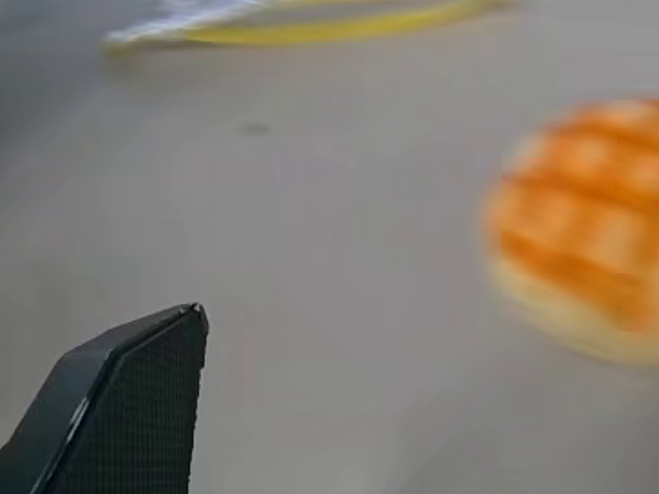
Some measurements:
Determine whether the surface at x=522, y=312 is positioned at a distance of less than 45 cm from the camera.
Yes.
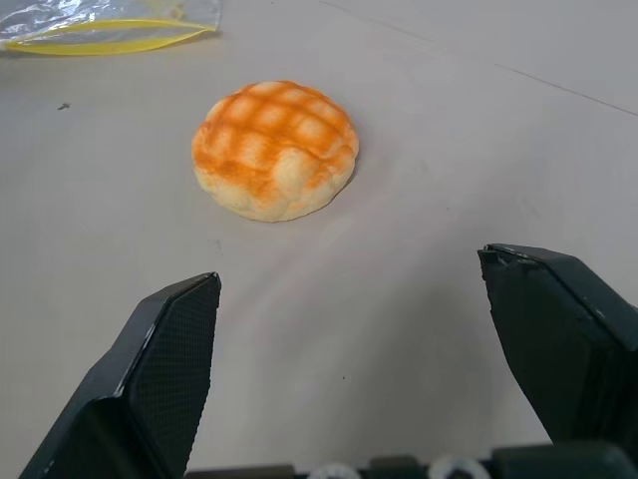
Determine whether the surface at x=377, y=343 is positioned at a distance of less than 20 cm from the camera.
Yes.
